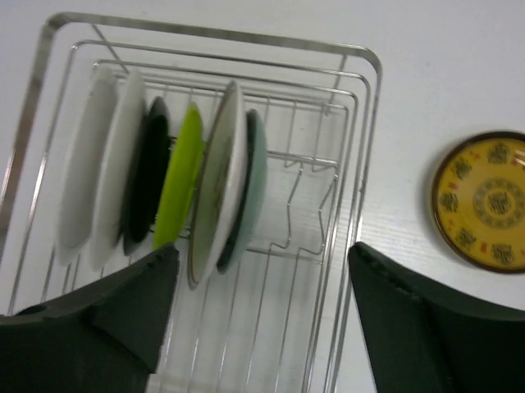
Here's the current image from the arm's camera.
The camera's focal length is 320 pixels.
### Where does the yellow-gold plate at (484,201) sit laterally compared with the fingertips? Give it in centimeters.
23.7 cm right

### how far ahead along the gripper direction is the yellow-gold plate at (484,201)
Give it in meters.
0.143 m

